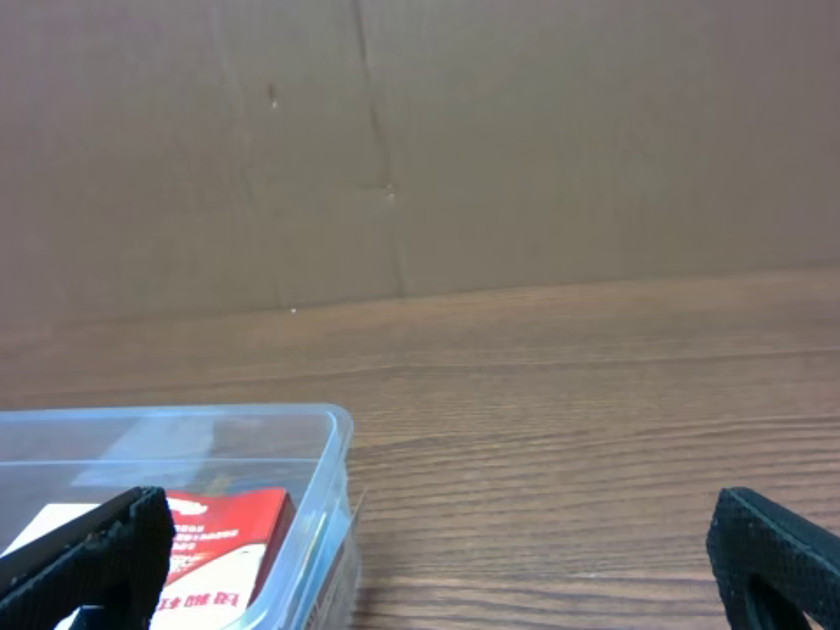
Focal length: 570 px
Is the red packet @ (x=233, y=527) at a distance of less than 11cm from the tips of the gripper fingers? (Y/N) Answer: N.
